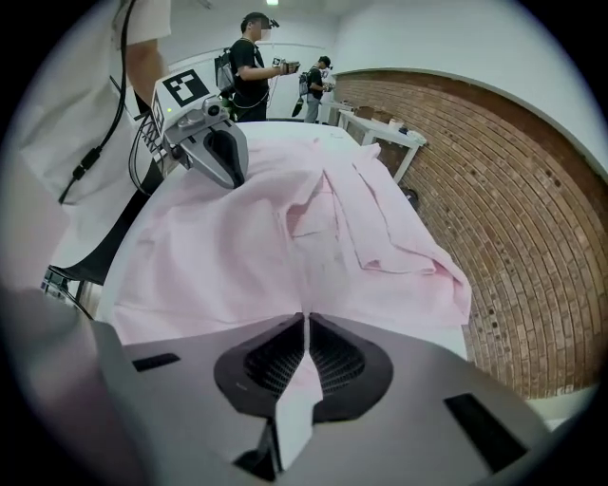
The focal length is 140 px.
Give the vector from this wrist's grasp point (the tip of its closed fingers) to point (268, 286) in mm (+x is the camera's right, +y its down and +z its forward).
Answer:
(-35, -9, 42)

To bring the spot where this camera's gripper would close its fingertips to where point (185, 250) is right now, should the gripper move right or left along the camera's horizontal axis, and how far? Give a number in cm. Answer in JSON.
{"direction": "left", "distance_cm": 15.2}

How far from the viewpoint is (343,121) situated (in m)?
1.317

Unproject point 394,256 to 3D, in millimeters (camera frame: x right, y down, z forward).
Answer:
(124, 17, 185)

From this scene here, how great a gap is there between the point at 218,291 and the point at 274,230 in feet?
0.319

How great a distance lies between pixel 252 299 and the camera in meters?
0.141

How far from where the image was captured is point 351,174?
303mm

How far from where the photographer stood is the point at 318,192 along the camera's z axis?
0.252 meters

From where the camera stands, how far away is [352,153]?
0.370 metres

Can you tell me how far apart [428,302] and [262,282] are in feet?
0.698

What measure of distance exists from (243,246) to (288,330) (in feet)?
0.376

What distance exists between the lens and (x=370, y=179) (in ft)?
0.975

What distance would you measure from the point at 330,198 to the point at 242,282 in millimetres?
194

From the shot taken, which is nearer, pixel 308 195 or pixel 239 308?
pixel 239 308

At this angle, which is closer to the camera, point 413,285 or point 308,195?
point 413,285

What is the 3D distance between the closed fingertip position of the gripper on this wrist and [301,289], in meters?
0.045

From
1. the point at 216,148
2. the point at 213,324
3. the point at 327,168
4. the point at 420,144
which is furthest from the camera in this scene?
the point at 420,144

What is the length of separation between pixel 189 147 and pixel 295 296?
0.237 metres

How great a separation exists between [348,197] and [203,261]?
0.245 metres

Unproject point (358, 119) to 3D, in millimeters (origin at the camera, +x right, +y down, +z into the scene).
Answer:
(469, -1149, 1016)

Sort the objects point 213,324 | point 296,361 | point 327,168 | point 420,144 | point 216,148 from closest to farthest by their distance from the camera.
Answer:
point 296,361, point 213,324, point 216,148, point 327,168, point 420,144

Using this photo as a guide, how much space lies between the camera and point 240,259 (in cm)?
15.6

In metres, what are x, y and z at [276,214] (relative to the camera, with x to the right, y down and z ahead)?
(-0.043, -0.045, 0.201)

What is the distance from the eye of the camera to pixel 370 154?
0.350 meters

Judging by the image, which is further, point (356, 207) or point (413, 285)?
point (356, 207)

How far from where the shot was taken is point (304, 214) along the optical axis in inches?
8.42

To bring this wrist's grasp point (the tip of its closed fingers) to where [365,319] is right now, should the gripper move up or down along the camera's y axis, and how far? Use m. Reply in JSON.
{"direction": "down", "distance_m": 0.029}
